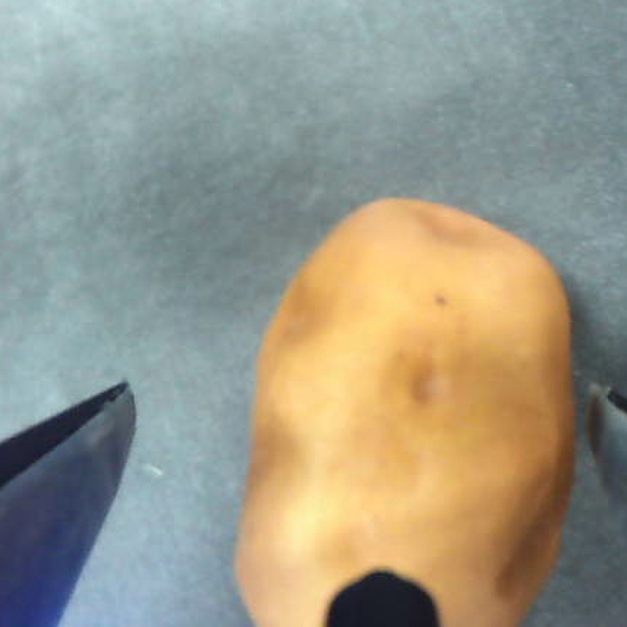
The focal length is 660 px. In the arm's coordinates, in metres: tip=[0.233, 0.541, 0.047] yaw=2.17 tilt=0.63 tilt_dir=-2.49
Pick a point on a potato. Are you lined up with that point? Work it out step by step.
Potato: pixel (413, 409)
Going straight down, the gripper lands at: (372, 400)
Error right in the image ≈ 0.008 m
Error up in the image ≈ -0.004 m
Image right, in the arm's axes = (cos(yaw), sin(yaw)) = (cos(2.17), sin(2.17)) = (-0.564, 0.826)
Image up, in the arm's axes = (-sin(yaw), cos(yaw)) = (-0.826, -0.564)
Move = error right × image right + error up × image up = 0.008 × (-0.564, 0.826) + (-0.004) × (-0.826, -0.564) = (-0.001, 0.009) m
New position = tip + move = (0.233, 0.541) + (-0.001, 0.009) = (0.232, 0.550) m
Length of the move = √((-0.001)² + 0.009²) = 0.009 m
Lined up (within 0.02 m)? 0.009 < 0.02, so yes
